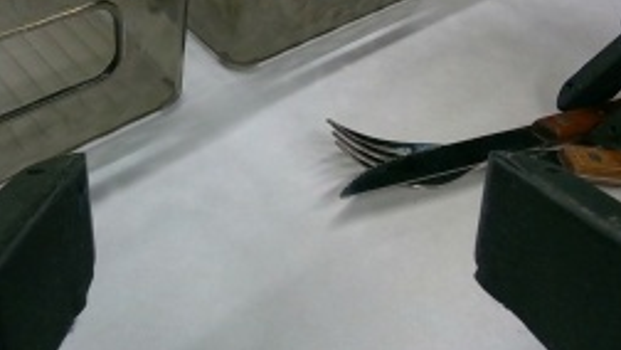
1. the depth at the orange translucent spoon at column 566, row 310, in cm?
not found
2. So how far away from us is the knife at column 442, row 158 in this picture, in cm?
21.9
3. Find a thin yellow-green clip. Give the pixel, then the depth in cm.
not in view
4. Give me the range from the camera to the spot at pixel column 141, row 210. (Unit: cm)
18.4
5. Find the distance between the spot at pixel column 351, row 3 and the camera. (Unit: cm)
27.2
